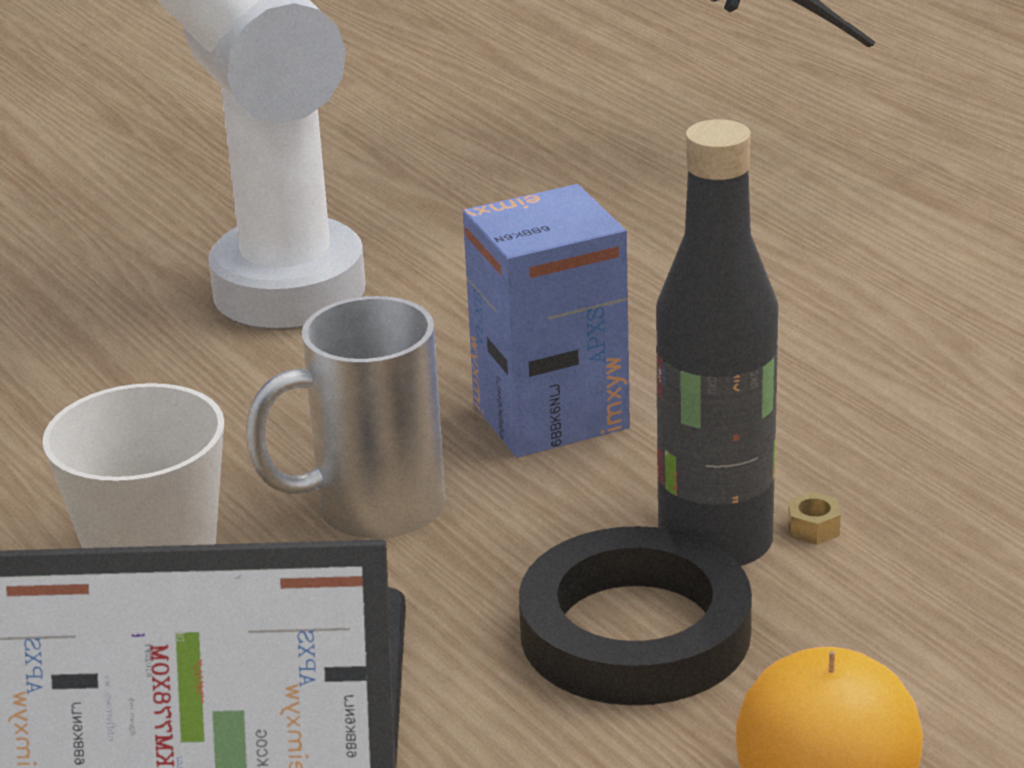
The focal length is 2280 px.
So how far away from us is the cup @ [135, 447] in this picture?
Looks like 119.8 cm.
For the bottle @ [717, 358] and point [673, 214], whose distance to the camera is larger?
Point [673, 214] sits farther back.
How far into the scene is the nut @ [814, 518], counting from the camera?
It's roughly 118.0 cm from the lens.
how far away is point [309, 347] from the camera in this shot
116.3 cm or so.
